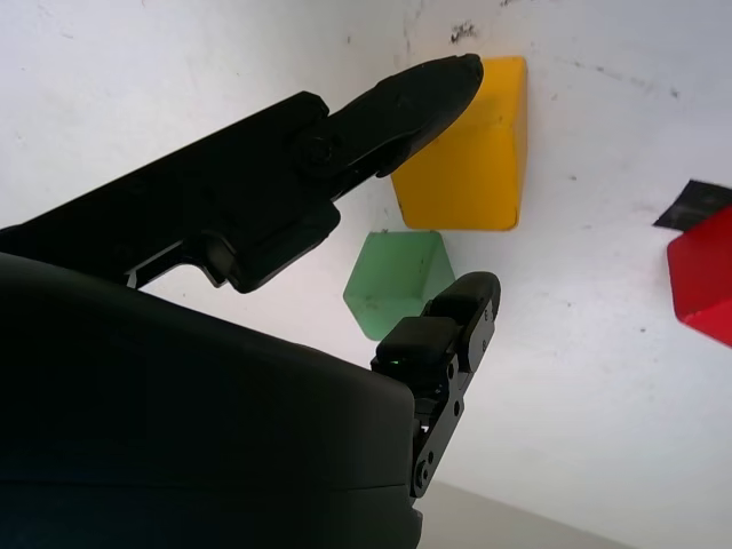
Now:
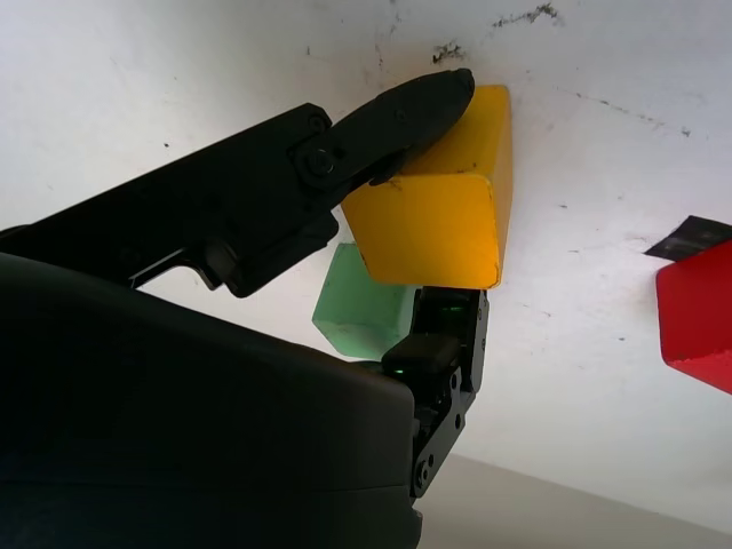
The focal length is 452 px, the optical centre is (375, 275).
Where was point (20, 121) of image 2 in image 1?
[102, 124]
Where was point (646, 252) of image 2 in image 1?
[655, 223]
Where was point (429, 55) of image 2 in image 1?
[448, 35]
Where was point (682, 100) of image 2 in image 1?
[667, 62]
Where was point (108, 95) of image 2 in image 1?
[178, 92]
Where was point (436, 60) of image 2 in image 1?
[454, 39]
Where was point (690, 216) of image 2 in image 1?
[691, 181]
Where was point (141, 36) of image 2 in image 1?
[212, 35]
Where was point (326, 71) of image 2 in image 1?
[363, 57]
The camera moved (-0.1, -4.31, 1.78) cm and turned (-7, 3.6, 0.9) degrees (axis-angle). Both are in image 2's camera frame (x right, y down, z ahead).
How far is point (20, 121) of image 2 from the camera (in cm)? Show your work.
Same point in image 1: (102, 124)
Lens distortion: small
Corrected for the turn = (102, 124) rotated by (7, -3.6, -0.9) degrees = (43, 57)
Shift in y = 57 - 121 = -64 px
Pixels from centre = 57 - 275 = -218 px
Depth = (focal length * move down - pixels from centre * move ahead) / shift = (452 * (-4.31) - (-218) * 1.78) / (-64) = (-1948.12 - (-388.04)) / (-64) = -1560.08 / (-64) = 24.4 cm
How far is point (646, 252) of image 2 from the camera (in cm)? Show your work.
Same point in image 1: (655, 223)
Lens distortion: small
Corrected for the turn = (655, 223) rotated by (7, -3.6, -0.9) degrees = (621, 165)
Shift in y = 165 - 252 = -87 px
Pixels from centre = 165 - 275 = -110 px
Depth = (focal length * move down - pixels from centre * move ahead) / shift = (452 * (-4.31) - (-110) * 1.78) / (-87) = (-1948.12 - (-195.8)) / (-87) = -1752.32 / (-87) = 20.1 cm
